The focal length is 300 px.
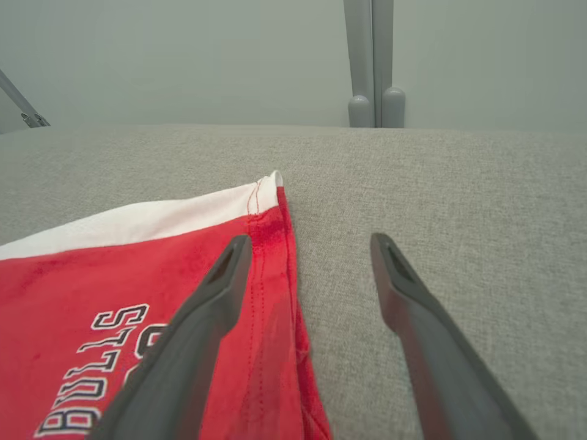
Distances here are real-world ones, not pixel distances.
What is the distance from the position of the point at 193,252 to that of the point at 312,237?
6.3 centimetres

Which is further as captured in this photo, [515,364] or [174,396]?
[515,364]

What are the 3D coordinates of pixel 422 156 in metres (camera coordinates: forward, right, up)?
(0.203, 0.088, 0.043)

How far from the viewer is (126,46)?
1.961 ft

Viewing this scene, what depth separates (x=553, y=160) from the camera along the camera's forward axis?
178mm

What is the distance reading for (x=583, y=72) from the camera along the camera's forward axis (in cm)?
39.0

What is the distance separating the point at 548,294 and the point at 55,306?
22.9 cm

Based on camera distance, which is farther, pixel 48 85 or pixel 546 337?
pixel 48 85

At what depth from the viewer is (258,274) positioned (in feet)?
0.473

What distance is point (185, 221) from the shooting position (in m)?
0.168

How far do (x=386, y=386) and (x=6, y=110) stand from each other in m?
1.179

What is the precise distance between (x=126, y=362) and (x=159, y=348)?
0.078 m

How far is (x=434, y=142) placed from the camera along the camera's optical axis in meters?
0.213

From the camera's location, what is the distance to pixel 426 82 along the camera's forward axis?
1.569 feet

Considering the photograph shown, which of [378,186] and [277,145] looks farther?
[277,145]

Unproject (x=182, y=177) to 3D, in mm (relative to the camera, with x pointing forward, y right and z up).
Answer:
(234, -85, 33)

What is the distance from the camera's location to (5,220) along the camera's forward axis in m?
0.248
